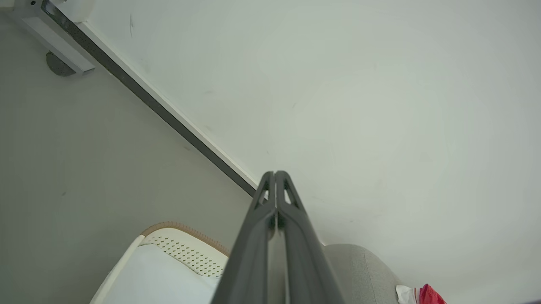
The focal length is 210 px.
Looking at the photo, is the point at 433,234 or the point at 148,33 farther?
the point at 433,234

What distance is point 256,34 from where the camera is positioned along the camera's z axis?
53.4cm

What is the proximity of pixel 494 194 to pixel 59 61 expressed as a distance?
1409 millimetres

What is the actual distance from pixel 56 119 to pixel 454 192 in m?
1.23

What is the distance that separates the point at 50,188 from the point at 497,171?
1245mm

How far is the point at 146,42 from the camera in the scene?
57.4cm

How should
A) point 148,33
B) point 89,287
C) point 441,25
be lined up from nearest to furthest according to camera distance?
point 89,287
point 441,25
point 148,33

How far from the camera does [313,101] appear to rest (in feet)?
2.03

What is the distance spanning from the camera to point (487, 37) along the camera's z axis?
468mm

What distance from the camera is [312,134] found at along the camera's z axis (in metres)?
0.68

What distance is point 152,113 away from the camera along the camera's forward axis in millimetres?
689

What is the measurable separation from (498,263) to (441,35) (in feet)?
3.76

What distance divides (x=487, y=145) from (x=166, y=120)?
105.3 cm

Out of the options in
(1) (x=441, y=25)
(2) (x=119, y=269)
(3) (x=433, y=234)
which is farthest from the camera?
(3) (x=433, y=234)

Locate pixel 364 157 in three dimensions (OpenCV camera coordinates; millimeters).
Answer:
(321, -12, 704)

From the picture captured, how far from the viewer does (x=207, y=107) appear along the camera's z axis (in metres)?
0.67

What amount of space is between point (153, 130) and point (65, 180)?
0.29m

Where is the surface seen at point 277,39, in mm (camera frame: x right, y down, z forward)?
(18, -320, 536)

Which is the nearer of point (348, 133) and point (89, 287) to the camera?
point (89, 287)

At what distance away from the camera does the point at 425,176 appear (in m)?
0.71

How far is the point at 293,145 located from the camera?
71.0 cm

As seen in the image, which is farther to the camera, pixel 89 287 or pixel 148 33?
pixel 148 33

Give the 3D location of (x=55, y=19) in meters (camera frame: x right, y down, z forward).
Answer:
(-0.610, -0.402, 0.536)
